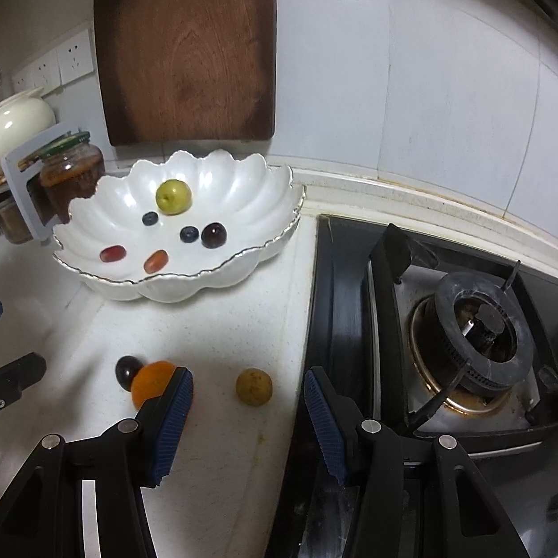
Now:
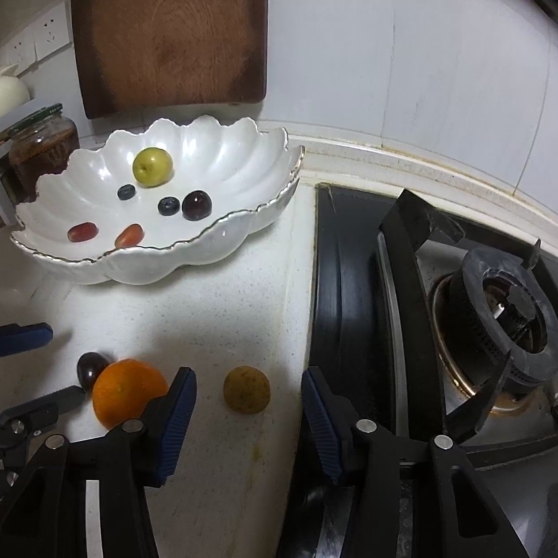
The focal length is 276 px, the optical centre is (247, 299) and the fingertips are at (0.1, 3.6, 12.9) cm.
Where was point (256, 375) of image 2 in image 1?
[262, 375]
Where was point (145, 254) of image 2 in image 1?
[179, 280]
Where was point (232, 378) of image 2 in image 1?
[243, 377]
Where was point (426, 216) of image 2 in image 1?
[407, 247]
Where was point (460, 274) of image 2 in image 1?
[433, 296]
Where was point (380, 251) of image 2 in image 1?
[369, 276]
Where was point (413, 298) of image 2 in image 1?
[389, 317]
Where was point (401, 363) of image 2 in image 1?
[377, 371]
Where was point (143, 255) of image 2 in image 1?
[177, 281]
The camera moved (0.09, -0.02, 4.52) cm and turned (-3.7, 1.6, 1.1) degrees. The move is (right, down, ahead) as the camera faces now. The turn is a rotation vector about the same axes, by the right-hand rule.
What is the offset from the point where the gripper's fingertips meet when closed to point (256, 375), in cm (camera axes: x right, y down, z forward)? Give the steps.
Same point in image 1: (262, 375)
Lens distortion: small
Corrected for the turn = (262, 375) rotated by (3.7, -1.6, -1.1) degrees = (255, 356)
Disparity in y = 356 − 375 = -19 px
Pixels from centre = 356 − 299 = 57 px
Depth = (focal length × move down − pixels from centre × move ahead) / disparity = (276 × (-0.02) − 57 × 4.52) / (-19) = (-5.52 − 257.64) / (-19) = -263.16 / (-19) = 13.9 cm
Right of the camera = (x − centre x) × depth / focal length = (256 − 247) × 13.9 / 276 = 0.5 cm
Down from the camera = (y − centre y) × depth / focal length = (375 − 299) × 13.9 / 276 = 3.8 cm
Offset = (right, down, depth) − fingertips = (0.5, 3.8, 13.9) − (0.1, 3.6, 12.9) = (0.4, 0.2, 1.0) cm
Would closing now pinch that exact spot? maybe
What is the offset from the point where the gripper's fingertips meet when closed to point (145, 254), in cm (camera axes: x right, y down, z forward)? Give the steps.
Same point in image 1: (179, 280)
Lens distortion: too large to triangulate
Estimated depth ≈ 13.8 cm
Right of the camera ≈ -5.4 cm
Down from the camera ≈ -2.4 cm
Offset = (right, down, depth) − fingertips = (-5.4, -2.4, 13.8) − (0.1, 3.6, 12.9) = (-5.5, -6.0, 0.9) cm
Would closing now pinch that exact spot? no
